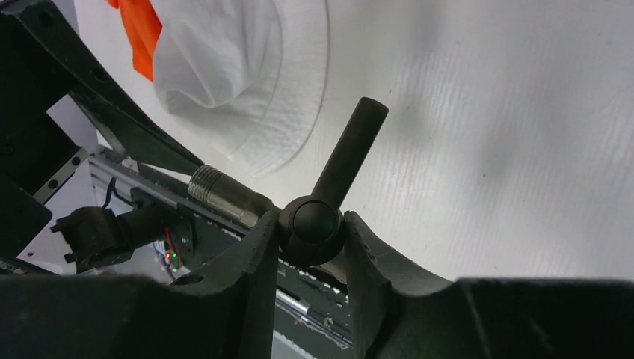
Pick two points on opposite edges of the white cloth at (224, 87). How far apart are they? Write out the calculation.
Real span: about 15.8 cm
Edge pixels: (154, 87), (324, 87)
Span in pixels = 324 - 154 = 170 px
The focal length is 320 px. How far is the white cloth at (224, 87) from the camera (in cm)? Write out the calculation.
Depth = focal length * real span / span in pixels = 320 * 15.8 / 170 = 29.7 cm
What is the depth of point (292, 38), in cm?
30.5
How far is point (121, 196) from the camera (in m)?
0.647
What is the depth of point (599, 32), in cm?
18.4
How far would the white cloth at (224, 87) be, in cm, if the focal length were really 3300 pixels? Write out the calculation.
Depth = focal length * real span / span in pixels = 3300 * 15.8 / 170 = 306.7 cm
